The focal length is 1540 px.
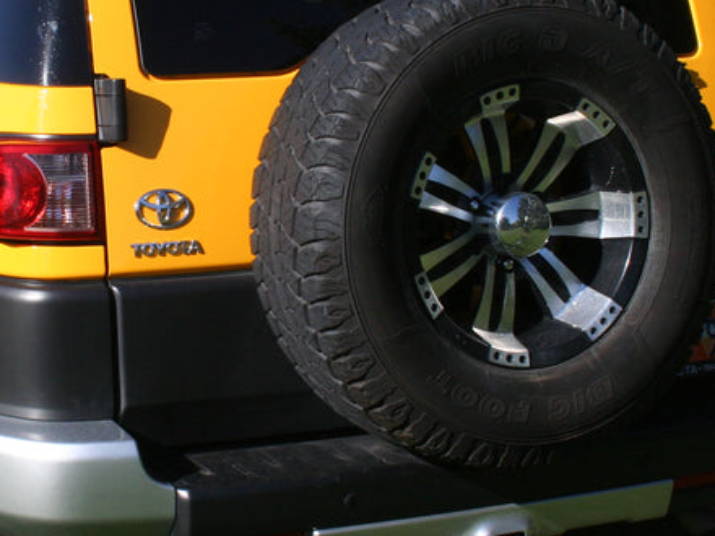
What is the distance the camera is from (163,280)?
285 centimetres

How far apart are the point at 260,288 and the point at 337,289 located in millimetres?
190

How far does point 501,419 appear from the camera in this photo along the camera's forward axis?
2833 mm

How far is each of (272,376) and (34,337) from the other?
0.47 metres

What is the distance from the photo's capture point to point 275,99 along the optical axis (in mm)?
2926

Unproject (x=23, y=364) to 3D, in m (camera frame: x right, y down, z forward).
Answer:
(-0.61, 0.18, 2.77)

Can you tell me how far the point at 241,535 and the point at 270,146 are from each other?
0.71 metres

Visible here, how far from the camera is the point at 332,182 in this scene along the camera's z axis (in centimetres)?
270

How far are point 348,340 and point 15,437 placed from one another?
0.62 metres

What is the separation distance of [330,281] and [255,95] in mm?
428

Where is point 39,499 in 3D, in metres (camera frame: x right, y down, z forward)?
(-0.56, 0.41, 2.72)

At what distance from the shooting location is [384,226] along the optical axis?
2.73 metres

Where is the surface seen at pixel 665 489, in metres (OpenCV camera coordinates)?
(0.61, 0.45, 3.25)

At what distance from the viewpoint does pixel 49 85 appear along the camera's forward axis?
2.77 meters

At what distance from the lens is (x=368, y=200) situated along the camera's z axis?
2706 millimetres

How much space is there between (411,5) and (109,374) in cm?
87

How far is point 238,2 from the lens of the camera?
296 cm

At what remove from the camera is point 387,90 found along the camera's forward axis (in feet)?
8.90
